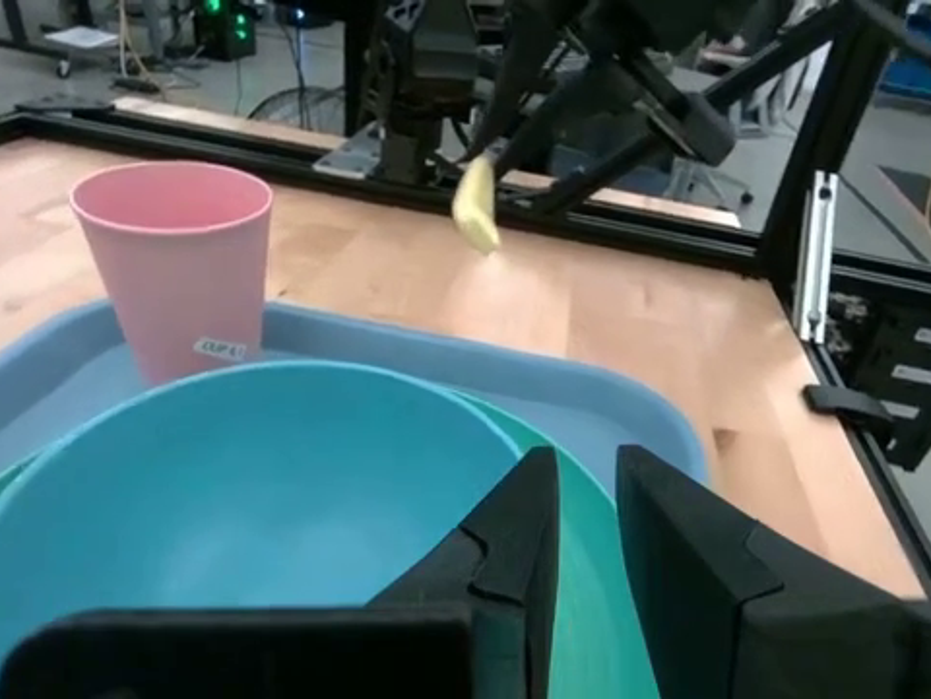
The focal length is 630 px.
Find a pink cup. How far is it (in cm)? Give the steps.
Location: (171, 233)
Opposite edges: (105, 283), (266, 240)
Size in pixels = √((266 − 105)² + (283 − 240)²) = 167 px
True size ≈ 7.1 cm
Depth = focal length × true size / size in pixels = 630 × 7.1 / 167 = 26.8 cm
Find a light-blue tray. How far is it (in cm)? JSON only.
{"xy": [63, 375], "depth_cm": 32.7}
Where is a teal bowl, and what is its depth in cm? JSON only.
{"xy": [266, 486], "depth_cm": 22.9}
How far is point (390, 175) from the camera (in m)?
0.591
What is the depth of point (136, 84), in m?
3.540
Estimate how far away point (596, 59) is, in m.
0.290
